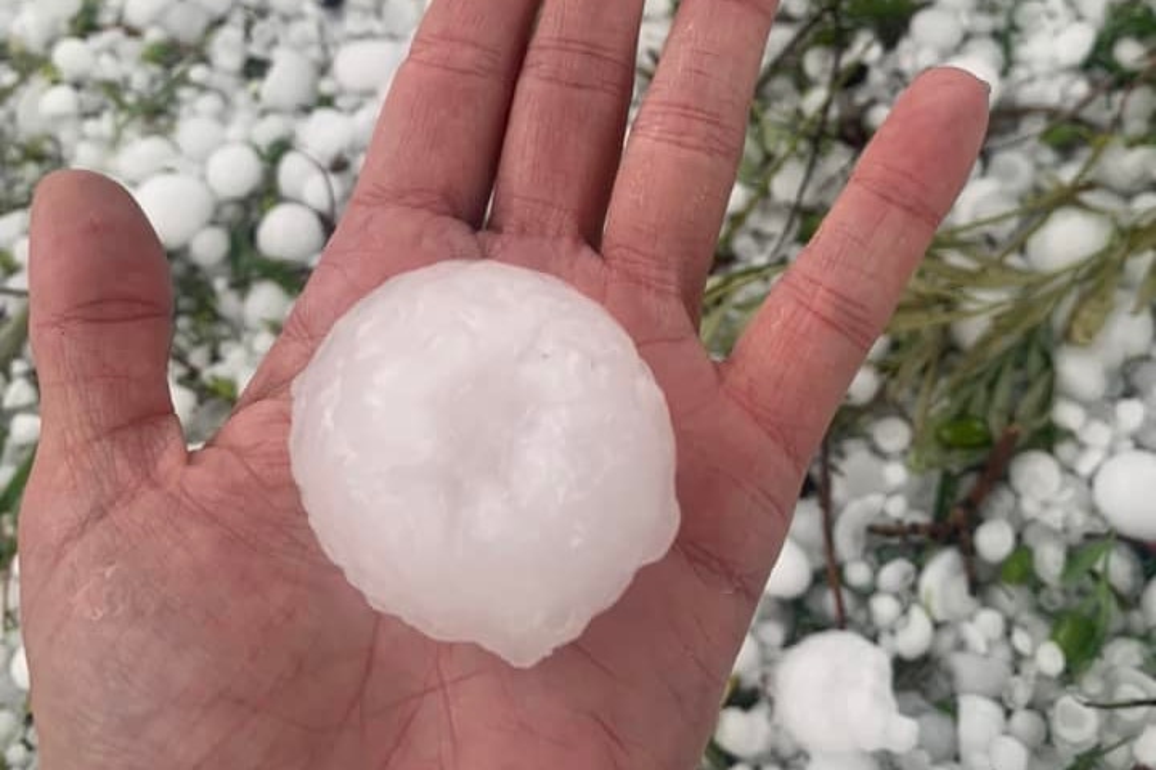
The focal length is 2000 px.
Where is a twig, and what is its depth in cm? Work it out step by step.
Pixel: (830, 534)
Edges: (824, 438), (840, 628)
Size in the image = √((840 − 824)² + (628 − 438)²) = 191 px
Physical size ≈ 4.1 cm
Depth = focal length × physical size / size in the image = 2000 × 4.1 / 191 = 42.9 cm
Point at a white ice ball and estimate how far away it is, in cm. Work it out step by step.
Pixel: (485, 454)
Edges: (360, 303), (607, 605)
Size in the image = √((607 − 360)² + (605 − 303)²) = 390 px
Physical size ≈ 6.7 cm
Depth = focal length × physical size / size in the image = 2000 × 6.7 / 390 = 34.4 cm
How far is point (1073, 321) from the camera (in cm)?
42.7
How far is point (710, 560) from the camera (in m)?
0.37
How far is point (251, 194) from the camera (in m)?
0.49
